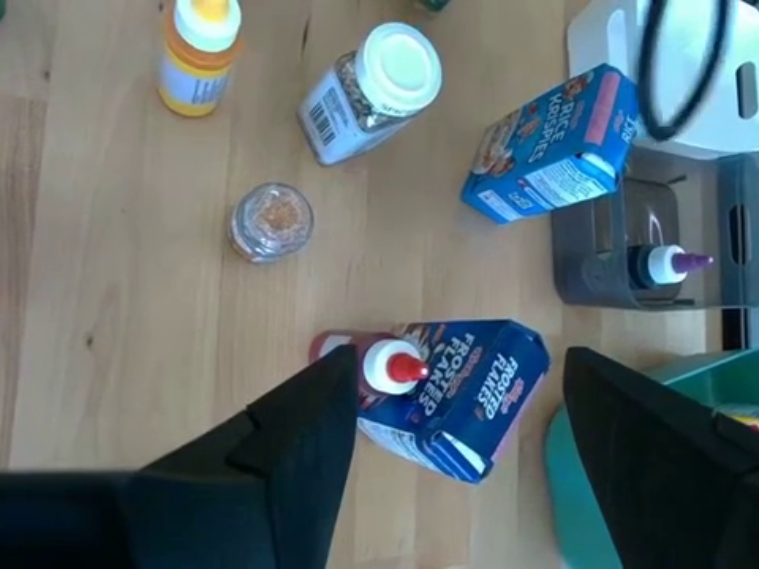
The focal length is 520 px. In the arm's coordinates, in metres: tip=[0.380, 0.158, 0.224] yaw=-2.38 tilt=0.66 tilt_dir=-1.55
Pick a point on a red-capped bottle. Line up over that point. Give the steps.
Red-capped bottle: pixel (392, 365)
Spot straight below the gripper: (257, 349)
Error right in the picture ≈ 0.048 m
Error up in the picture ≈ -0.006 m
Picture right, in the arm's axes = (cos(yaw), sin(yaw)) = (cos(-2.38), sin(-2.38)) = (-0.724, -0.690)
Picture up, in the arm's axes = (-sin(yaw), cos(yaw)) = (0.690, -0.724)
Move = error right × picture right + error up × picture up = 0.048 × (-0.724, -0.690) + (-0.006) × (0.690, -0.724) = (-0.039, -0.029) m
Target = tip + move = (0.380, 0.158) + (-0.039, -0.029) = (0.341, 0.129) m
Length of the move = √((-0.039)² + (-0.029)²) = 0.049 m
Lined up before the move (within 0.02 m)? 0.049 ≥ 0.02, so no
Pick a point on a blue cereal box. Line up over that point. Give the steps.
Blue cereal box: pixel (551, 158)
Spot straight below the gripper: (257, 349)
Error right in the picture ≈ 0.154 m
Error up in the picture ≈ 0.120 m
Picture right, in the arm's axes = (cos(yaw), sin(yaw)) = (cos(-2.38), sin(-2.38)) = (-0.724, -0.690)
Picture up, in the arm's axes = (-sin(yaw), cos(yaw)) = (0.690, -0.724)
Move = error right × picture right + error up × picture up = 0.154 × (-0.724, -0.690) + 0.120 × (0.690, -0.724) = (-0.029, -0.193) m
Target = tip + move = (0.380, 0.158) + (-0.029, -0.193) = (0.351, -0.035) m
Length of the move = √((-0.029)² + (-0.193)²) = 0.195 m
Lined up before the move (within 0.02 m)? 0.195 ≥ 0.02, so no
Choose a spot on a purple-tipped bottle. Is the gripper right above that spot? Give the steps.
Purple-tipped bottle: pixel (663, 263)
Spot straight below the gripper: (257, 349)
Error right in the picture ≈ 0.263 m
Error up in the picture ≈ 0.063 m
Picture right, in the arm's axes = (cos(yaw), sin(yaw)) = (cos(-2.38), sin(-2.38)) = (-0.724, -0.690)
Picture up, in the arm's axes = (-sin(yaw), cos(yaw)) = (0.690, -0.724)
Move = error right × picture right + error up × picture up = 0.263 × (-0.724, -0.690) + 0.063 × (0.690, -0.724) = (-0.147, -0.227) m
Target = tip + move = (0.380, 0.158) + (-0.147, -0.227) = (0.233, -0.069) m
Length of the move = √((-0.147)² + (-0.227)²) = 0.270 m
Lined up (within 0.02 m)? 0.270 ≥ 0.02, so no
